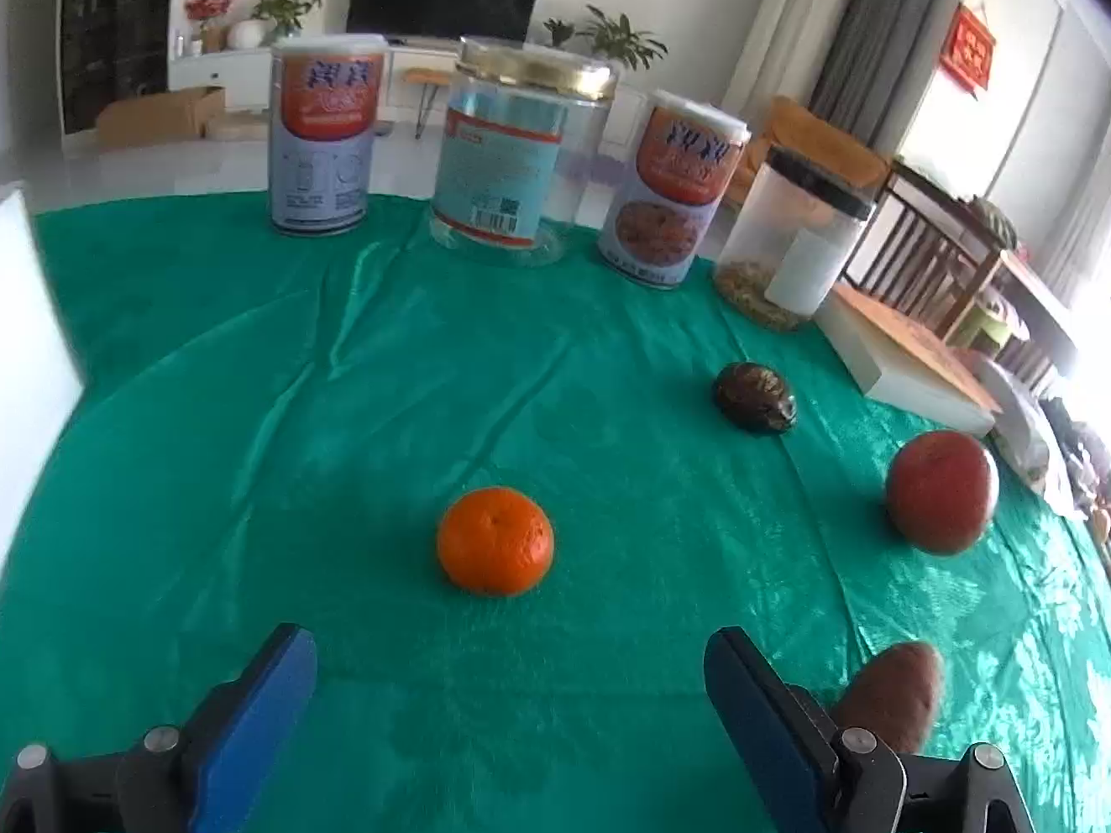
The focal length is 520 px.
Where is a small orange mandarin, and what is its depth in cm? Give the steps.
Pixel: (495, 542)
Edges: (435, 541), (554, 541)
Span in the image = 554 − 435 = 119 px
Real span ≈ 3.5 cm
Depth = focal length × real span ÷ span in the image = 520 × 3.5 ÷ 119 = 15.3 cm
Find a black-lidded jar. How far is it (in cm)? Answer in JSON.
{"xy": [793, 248], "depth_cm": 28.0}
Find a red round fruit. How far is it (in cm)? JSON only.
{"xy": [940, 491], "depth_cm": 18.9}
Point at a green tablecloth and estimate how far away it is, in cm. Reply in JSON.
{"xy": [432, 814], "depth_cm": 11.8}
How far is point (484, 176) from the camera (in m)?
0.244
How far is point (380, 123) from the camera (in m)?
1.990
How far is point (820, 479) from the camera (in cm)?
23.5
